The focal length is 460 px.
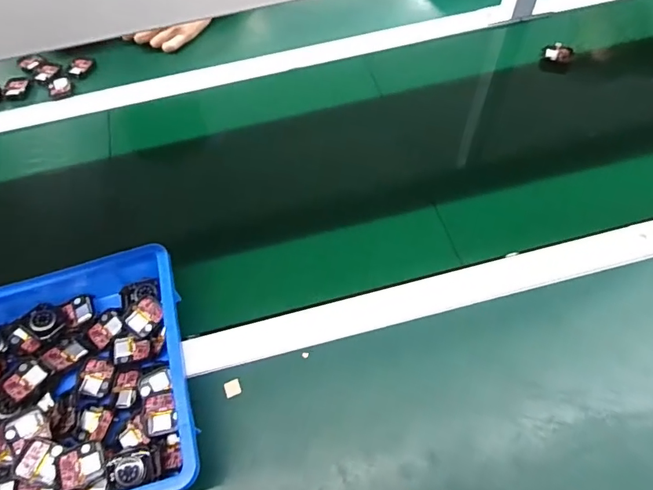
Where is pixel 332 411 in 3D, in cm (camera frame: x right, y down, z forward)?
(0.7, 17.2, 47.7)

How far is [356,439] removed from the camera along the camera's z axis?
463mm

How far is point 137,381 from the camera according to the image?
0.481 meters

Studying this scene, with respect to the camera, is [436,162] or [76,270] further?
[436,162]

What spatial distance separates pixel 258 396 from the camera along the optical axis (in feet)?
1.592

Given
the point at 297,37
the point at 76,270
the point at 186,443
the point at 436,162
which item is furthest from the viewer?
the point at 436,162

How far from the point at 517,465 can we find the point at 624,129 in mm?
1062

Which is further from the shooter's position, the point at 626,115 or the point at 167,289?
the point at 626,115

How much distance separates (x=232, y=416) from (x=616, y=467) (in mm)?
382

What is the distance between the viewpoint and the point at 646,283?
1.729ft

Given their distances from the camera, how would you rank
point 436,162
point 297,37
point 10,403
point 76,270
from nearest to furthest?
point 10,403 → point 76,270 → point 297,37 → point 436,162

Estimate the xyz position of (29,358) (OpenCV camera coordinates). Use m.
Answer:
(-0.311, 0.118, 0.483)

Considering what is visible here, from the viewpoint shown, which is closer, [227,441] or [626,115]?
[227,441]

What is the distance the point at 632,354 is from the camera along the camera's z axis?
1.627ft

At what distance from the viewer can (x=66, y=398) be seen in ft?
1.546

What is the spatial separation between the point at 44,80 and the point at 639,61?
1298 mm

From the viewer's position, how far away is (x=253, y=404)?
48.2 centimetres

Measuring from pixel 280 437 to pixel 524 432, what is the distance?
24.3 centimetres

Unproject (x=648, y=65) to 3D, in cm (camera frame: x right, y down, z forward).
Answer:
(78.7, -43.8, 112.0)

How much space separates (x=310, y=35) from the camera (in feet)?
3.040

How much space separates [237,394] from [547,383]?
324 mm

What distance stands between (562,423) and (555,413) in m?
0.011

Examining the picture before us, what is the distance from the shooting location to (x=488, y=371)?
485mm
